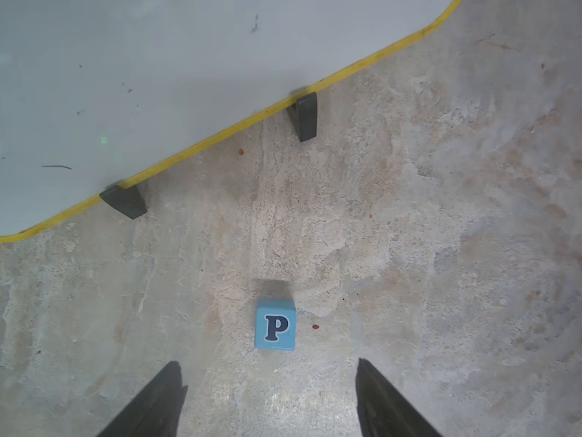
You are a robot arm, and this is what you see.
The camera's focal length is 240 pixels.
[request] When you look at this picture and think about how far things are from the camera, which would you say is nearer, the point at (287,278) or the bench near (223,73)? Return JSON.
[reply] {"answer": "bench near (223,73)"}
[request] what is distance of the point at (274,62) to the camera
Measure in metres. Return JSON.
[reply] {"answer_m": 0.141}
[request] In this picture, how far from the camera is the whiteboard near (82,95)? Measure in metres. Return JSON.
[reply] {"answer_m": 0.111}
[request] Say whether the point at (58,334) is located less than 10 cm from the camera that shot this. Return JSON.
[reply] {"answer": false}
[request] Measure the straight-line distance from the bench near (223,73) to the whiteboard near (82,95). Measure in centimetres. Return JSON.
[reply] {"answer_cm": 6.8}
